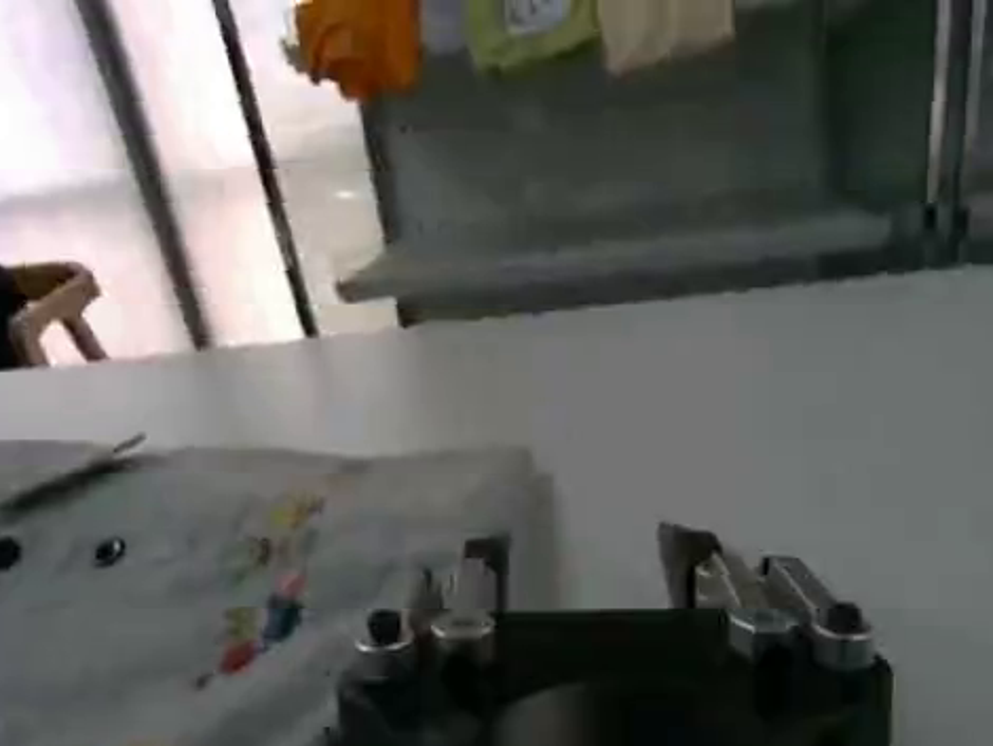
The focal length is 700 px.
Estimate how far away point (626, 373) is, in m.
0.471
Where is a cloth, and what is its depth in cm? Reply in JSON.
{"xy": [55, 654], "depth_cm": 26.0}
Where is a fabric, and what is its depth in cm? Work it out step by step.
Location: (520, 39)
Edges: (467, 35), (596, 35)
Span in the image = 596 - 467 = 129 px
Actual span ≈ 18.9 cm
Distance from the camera = focal length × actual span / span in the image = 700 × 18.9 / 129 = 102.6 cm
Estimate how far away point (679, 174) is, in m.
1.431
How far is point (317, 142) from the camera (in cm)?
165.4
